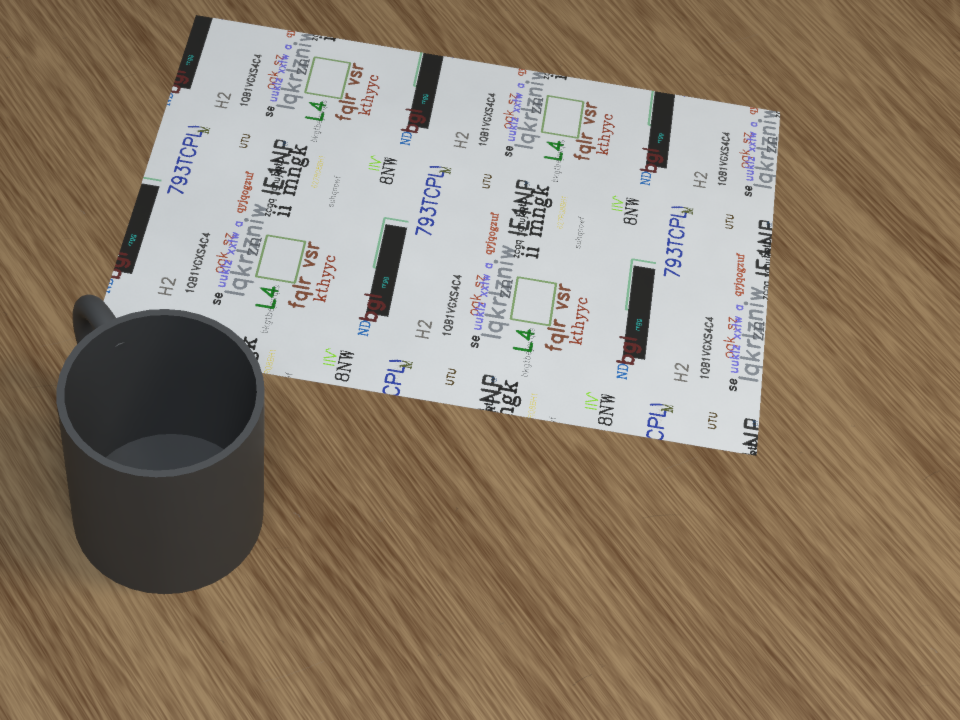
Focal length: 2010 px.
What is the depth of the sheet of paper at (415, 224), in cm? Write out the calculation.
Physical span ≈ 29.6 cm
Opposite edges: (143, 179), (767, 283)
Span in the image = √((767 - 143)² + (283 - 179)²) = 633 px
Depth = focal length × physical span / span in the image = 2010 × 29.6 / 633 = 94.0 cm
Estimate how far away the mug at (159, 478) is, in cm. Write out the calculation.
Physical span ≈ 11.6 cm
Opposite edges: (158, 593), (161, 309)
Span in the image = √((161 - 158)² + (593 - 309)²) = 284 px
Depth = focal length × physical span / span in the image = 2010 × 11.6 / 284 = 82.1 cm
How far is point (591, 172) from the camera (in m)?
0.973
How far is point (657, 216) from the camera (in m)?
0.960
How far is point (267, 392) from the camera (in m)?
0.879
